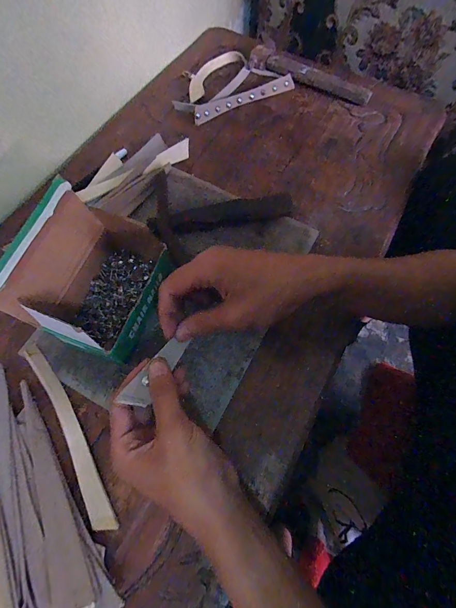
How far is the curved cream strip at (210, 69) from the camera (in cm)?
50.5
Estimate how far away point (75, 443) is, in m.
0.271
